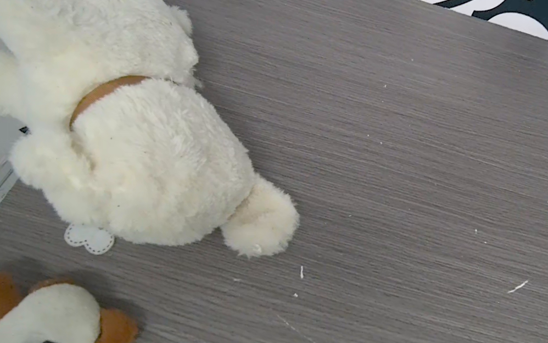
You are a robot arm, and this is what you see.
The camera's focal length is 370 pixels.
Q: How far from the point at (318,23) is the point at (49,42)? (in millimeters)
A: Somewhere around 291 mm.
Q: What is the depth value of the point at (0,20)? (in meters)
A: The depth is 0.279 m.
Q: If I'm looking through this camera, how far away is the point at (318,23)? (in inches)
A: The depth is 18.4 in.
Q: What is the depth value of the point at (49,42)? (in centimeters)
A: 27.7 cm from the camera.
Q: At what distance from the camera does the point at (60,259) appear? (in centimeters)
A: 31.9 cm or so.
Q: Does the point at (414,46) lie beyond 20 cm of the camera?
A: yes
